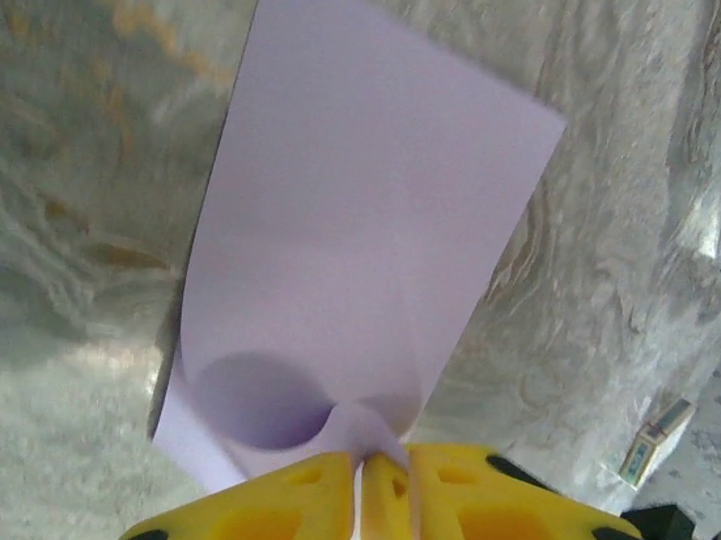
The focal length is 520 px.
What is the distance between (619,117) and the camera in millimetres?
185

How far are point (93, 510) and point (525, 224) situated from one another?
5.85 inches

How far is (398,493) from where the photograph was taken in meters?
0.157

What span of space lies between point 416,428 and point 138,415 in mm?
108

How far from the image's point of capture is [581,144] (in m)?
0.177

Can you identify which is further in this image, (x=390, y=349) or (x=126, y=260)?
(x=390, y=349)

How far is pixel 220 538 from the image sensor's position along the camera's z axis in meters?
0.066

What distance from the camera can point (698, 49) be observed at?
203 millimetres

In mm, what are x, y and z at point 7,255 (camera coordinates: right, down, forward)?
(-55, -2, 81)

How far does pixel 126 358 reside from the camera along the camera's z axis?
10.1 centimetres

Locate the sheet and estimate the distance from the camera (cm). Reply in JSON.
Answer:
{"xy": [352, 233], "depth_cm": 12.6}

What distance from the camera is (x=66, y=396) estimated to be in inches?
3.80

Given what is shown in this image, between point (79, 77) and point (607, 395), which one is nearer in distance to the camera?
point (79, 77)

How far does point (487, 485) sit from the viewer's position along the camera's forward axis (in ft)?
0.239

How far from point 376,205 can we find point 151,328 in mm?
59

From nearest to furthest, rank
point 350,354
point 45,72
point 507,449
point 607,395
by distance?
point 45,72
point 350,354
point 507,449
point 607,395

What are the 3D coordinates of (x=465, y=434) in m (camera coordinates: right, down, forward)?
(0.045, 0.071, 0.218)

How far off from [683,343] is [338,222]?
40.9 centimetres
